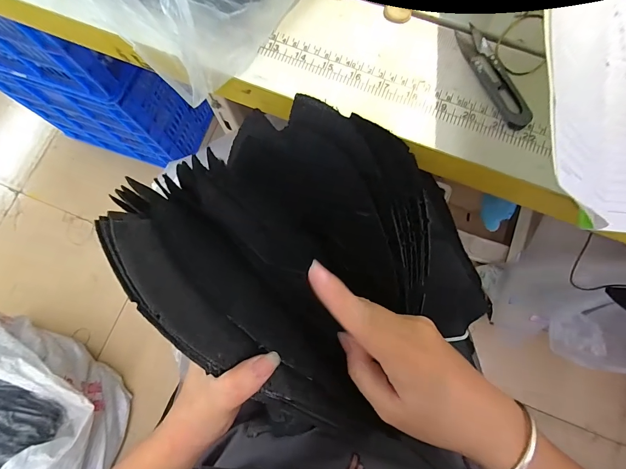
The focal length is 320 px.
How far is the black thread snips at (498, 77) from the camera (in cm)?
26.8
